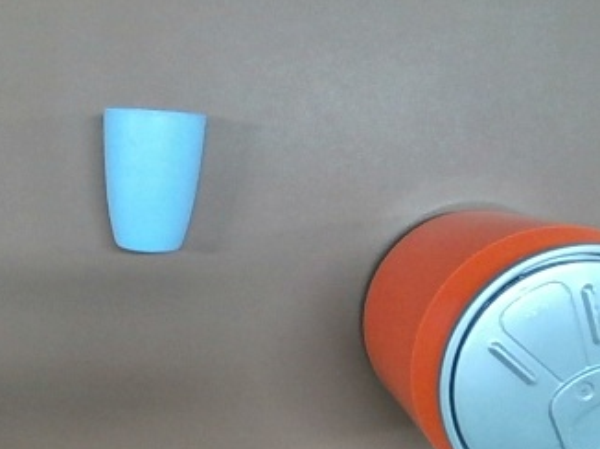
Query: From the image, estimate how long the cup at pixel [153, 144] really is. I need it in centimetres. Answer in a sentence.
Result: From one end to the other, the cup at pixel [153, 144] is roughly 10.8 centimetres.
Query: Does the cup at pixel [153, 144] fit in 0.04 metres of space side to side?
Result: no
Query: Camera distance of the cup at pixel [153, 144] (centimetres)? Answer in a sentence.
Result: The cup at pixel [153, 144] appears at a camera distance of 51.8 centimetres.
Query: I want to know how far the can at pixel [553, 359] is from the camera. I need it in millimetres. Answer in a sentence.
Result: The can at pixel [553, 359] lies at roughly 407 millimetres from the camera.
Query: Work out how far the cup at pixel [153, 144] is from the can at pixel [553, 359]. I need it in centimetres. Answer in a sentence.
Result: Between the cup at pixel [153, 144] and the can at pixel [553, 359], the distance is 30.4 centimetres.
